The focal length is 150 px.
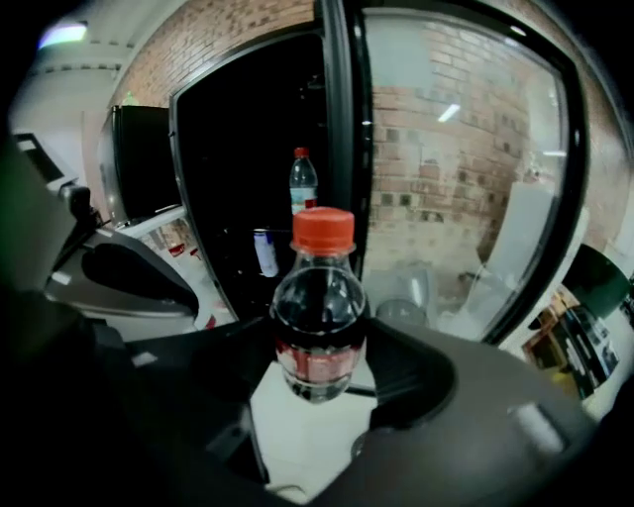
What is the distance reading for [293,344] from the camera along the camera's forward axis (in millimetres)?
71

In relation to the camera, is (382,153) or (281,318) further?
(382,153)

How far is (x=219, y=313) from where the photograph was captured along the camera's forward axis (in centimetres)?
70.6

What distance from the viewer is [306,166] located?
297mm

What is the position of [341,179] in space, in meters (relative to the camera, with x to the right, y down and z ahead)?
(0.022, -0.065, 0.134)

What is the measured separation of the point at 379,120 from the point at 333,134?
0.494 m

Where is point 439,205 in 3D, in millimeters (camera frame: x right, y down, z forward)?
(492, -175, 502)

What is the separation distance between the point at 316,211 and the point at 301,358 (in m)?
0.080

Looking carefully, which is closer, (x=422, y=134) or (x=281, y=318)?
(x=281, y=318)

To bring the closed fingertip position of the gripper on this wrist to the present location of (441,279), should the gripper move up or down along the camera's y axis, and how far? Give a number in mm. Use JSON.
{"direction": "down", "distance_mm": 114}

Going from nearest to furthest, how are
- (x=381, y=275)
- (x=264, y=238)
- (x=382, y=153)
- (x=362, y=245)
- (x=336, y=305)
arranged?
(x=336, y=305) < (x=362, y=245) < (x=264, y=238) < (x=382, y=153) < (x=381, y=275)

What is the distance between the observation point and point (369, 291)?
0.655m

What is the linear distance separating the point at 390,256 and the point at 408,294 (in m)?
0.188

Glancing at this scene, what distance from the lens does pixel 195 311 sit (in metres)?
0.084

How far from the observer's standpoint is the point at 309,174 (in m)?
0.301

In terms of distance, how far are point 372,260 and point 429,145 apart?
538mm

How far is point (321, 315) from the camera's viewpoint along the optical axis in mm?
68

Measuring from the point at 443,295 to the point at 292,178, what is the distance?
0.972 meters

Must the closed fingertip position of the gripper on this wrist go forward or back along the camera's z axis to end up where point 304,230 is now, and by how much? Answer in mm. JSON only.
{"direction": "back", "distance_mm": 37}

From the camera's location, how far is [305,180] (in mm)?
302

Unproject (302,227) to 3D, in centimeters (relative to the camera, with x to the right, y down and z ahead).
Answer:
(-0.7, -1.0, 7.0)

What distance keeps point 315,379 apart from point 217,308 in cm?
86.5

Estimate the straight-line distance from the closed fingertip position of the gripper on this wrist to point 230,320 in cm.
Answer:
92.4

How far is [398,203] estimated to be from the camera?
54.0 centimetres

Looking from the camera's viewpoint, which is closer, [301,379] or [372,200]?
[301,379]

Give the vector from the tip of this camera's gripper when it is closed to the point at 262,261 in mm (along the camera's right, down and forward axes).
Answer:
(-145, -17, 282)

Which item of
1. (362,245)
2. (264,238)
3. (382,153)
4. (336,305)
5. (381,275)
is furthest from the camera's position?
(381,275)
